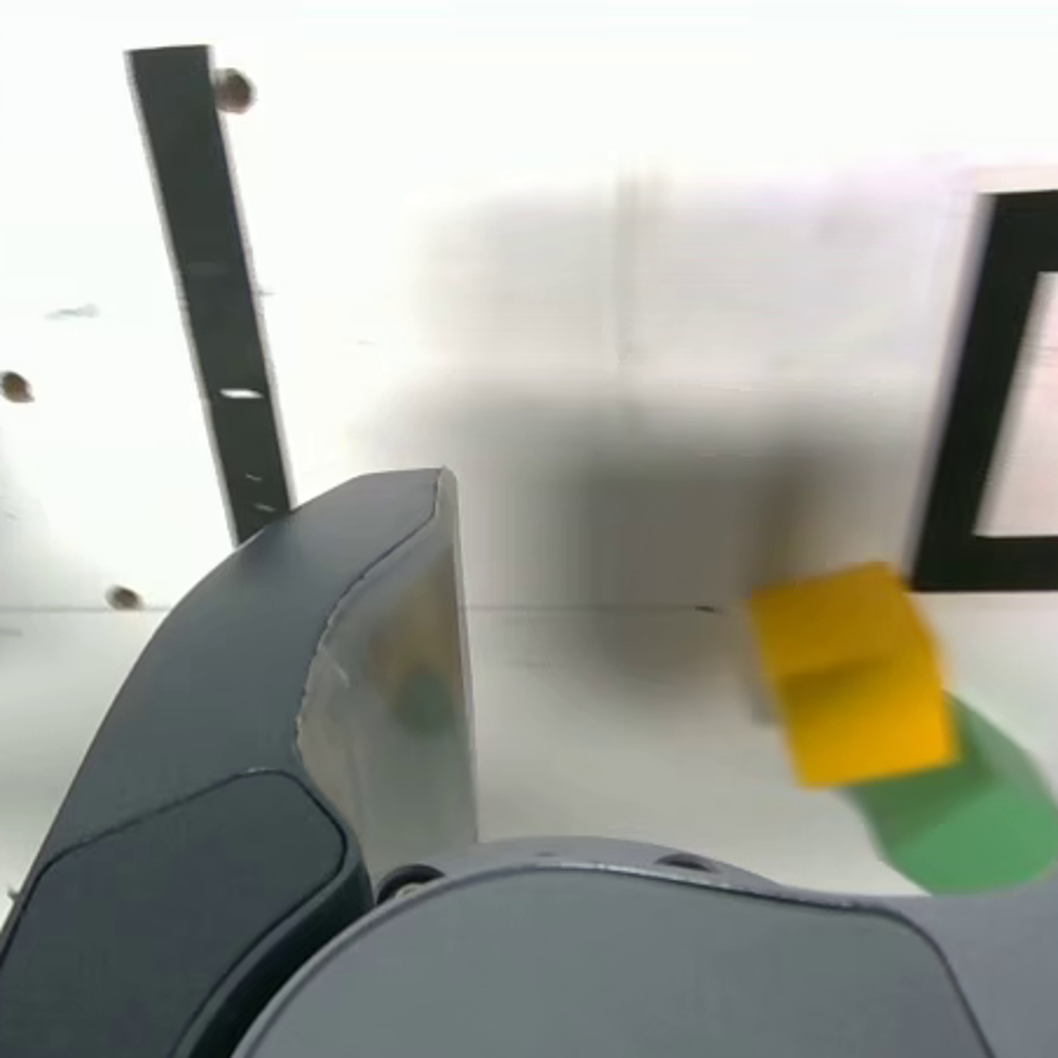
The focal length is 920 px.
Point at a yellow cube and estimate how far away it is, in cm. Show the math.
Location: (850, 679)
Endpoints: (830, 573), (877, 780)
Size in the image = sqrt((877 - 830)^2 + (780 - 573)^2) = 212 px
True size ≈ 5.7 cm
Depth = focal length * true size / size in the image = 920 * 5.7 / 212 = 24.7 cm
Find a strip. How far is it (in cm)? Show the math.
Location: (214, 307)
Endpoints: (181, 297), (252, 281)
Size in the image = sqrt((252 - 181)^2 + (297 - 281)^2) = 73 px
True size ≈ 1.9 cm
Depth = focal length * true size / size in the image = 920 * 1.9 / 73 = 23.9 cm
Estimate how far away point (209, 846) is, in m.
0.070
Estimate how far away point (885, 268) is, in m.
0.212
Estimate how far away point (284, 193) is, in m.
0.215
